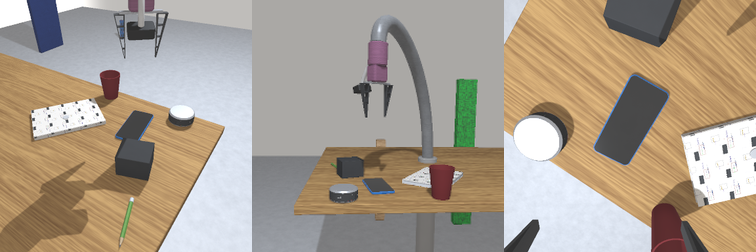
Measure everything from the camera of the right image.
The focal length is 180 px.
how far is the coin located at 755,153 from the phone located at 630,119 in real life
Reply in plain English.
Around 9.3 in, point to point.
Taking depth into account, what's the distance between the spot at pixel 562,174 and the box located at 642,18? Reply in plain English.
approx 48.8 in
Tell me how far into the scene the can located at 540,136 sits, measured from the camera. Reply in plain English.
Somewhere near 11.7 in.
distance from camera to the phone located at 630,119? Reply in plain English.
12.4 in from the camera.
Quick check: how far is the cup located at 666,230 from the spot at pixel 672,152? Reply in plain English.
Just about 5.3 in.
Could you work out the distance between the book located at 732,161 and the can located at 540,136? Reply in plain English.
My estimate is 13.8 in.
